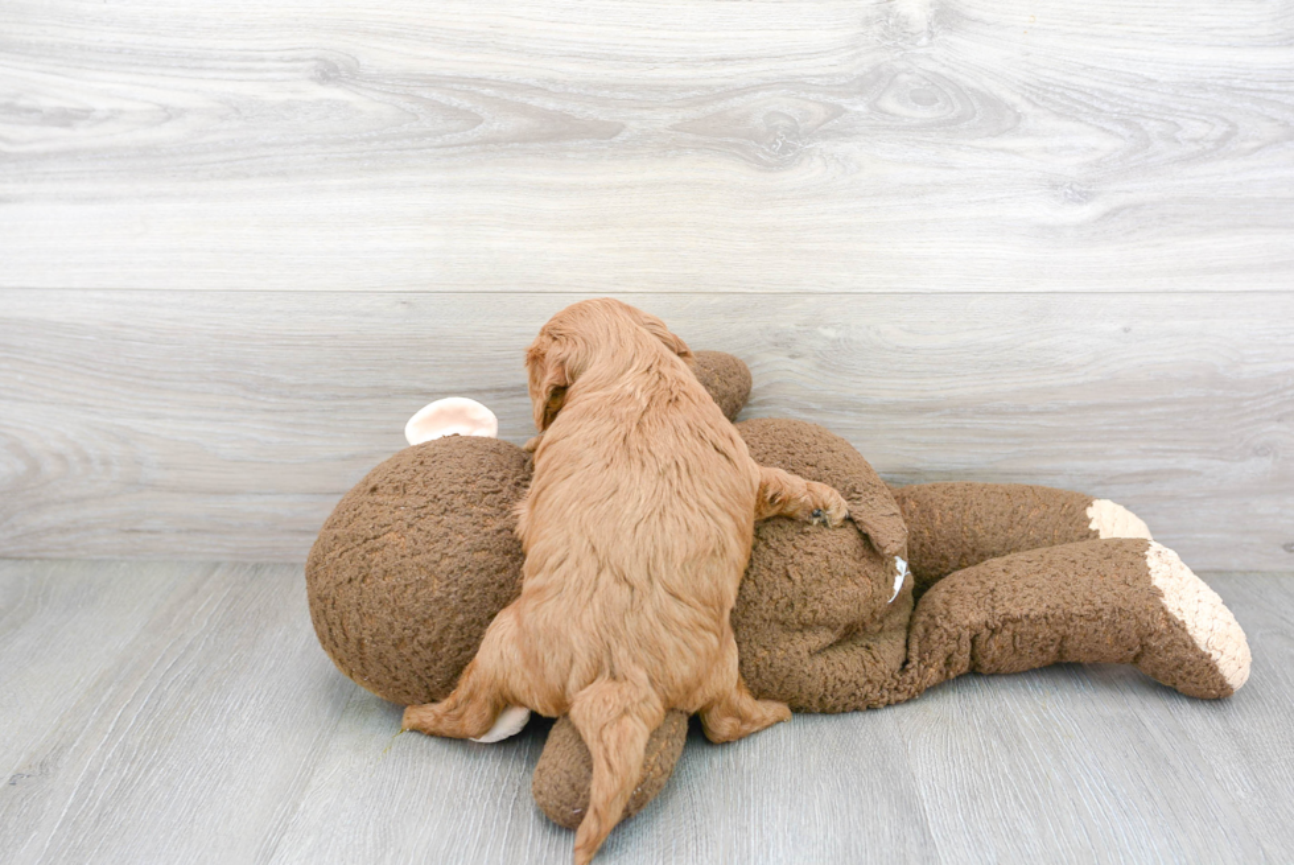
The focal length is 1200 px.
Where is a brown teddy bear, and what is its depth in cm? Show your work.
Location: (788, 596)
Opposite edges: (306, 569), (1231, 616)
Apparent size = √((1231 − 306)² + (616 − 569)²) = 926 px
Physical size ≈ 68.0 cm
Depth = focal length × physical size / apparent size = 1200 × 68.0 / 926 = 88.1 cm
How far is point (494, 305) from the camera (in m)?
1.044
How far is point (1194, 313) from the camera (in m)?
1.038
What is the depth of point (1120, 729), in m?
0.874
